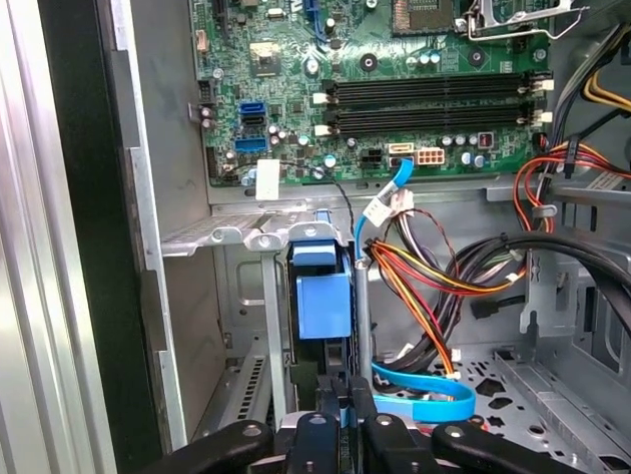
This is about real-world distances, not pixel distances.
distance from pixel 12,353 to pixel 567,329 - 307 mm
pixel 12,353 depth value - 145 mm
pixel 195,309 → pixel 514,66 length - 275 mm
